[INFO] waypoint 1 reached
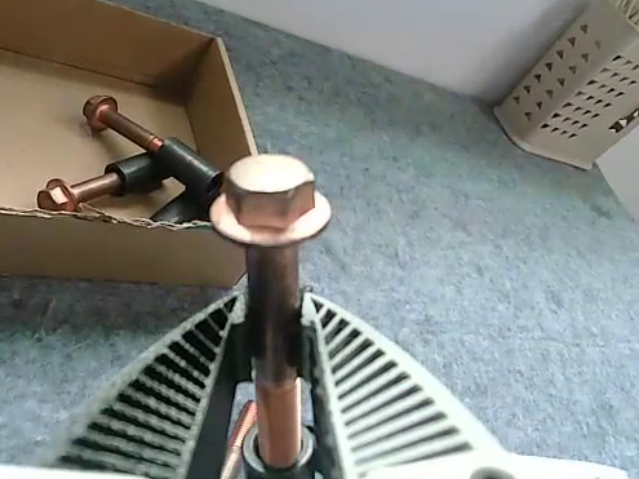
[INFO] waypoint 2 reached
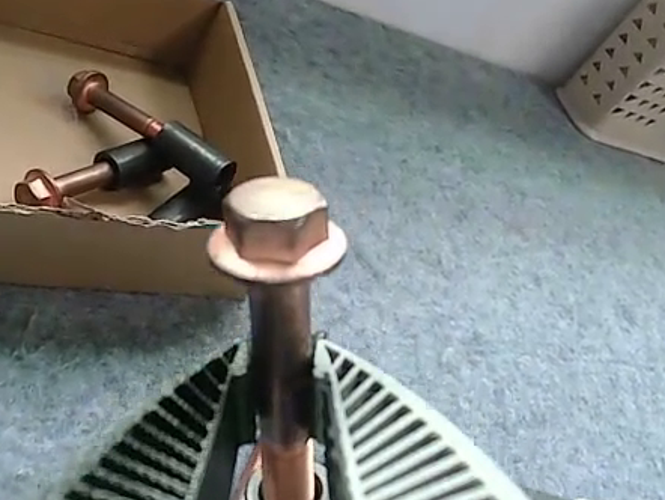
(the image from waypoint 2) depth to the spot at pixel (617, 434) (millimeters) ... 386
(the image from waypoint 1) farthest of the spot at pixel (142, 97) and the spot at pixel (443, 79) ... spot at pixel (443, 79)
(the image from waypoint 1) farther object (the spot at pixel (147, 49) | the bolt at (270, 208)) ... spot at pixel (147, 49)
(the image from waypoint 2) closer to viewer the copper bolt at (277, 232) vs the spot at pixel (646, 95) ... copper bolt at (277, 232)
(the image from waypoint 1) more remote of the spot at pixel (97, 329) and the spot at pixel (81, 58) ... spot at pixel (81, 58)
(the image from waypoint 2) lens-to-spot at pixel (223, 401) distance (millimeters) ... 106
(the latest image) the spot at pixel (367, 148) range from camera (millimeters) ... 430
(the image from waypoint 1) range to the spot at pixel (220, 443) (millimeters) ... 98
